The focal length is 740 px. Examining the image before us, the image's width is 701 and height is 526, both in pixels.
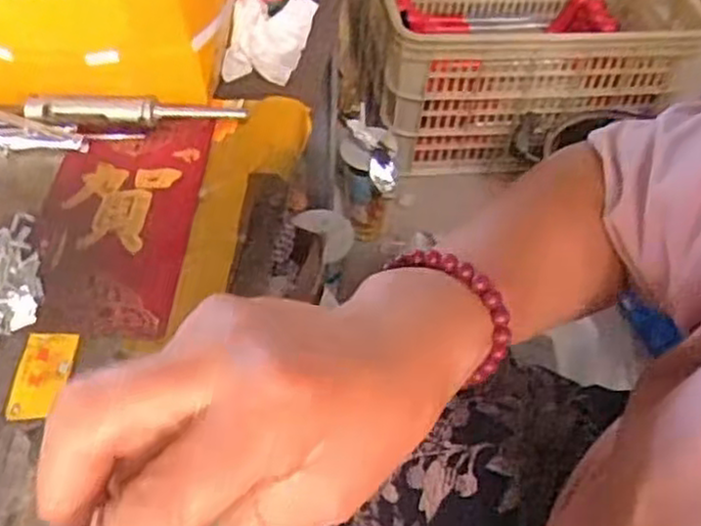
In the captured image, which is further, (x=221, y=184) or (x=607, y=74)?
(x=607, y=74)

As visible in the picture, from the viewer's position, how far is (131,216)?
422mm

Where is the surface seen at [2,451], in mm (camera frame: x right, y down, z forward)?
(-155, 84, 341)

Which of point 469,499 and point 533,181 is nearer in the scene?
point 533,181

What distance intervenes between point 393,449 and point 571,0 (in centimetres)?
136.3

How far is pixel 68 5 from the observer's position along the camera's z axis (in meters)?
0.41

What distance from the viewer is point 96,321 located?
0.38 metres

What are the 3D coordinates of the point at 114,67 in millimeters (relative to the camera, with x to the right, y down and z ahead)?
(-142, -117, 446)

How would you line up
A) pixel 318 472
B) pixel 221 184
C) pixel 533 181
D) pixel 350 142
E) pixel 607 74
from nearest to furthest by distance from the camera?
pixel 318 472 < pixel 533 181 < pixel 221 184 < pixel 350 142 < pixel 607 74

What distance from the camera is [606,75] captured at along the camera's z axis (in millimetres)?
1185

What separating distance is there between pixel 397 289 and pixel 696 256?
13.7cm

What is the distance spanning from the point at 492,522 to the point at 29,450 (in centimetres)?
27.5

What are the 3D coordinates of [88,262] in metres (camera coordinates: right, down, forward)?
(-0.140, -0.001, 0.403)

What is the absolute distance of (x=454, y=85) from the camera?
1141 millimetres

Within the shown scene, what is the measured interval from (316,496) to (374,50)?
115.0cm

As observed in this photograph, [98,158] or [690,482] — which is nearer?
[690,482]

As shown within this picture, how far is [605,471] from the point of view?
1.215 ft

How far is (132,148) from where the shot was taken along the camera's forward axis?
1.507 ft

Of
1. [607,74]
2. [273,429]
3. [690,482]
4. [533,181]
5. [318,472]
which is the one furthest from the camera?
[607,74]

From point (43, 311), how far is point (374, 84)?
94.6cm

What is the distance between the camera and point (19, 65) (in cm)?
45.1

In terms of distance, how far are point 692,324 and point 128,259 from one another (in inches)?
11.38

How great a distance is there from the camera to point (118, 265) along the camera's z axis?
1.317 feet
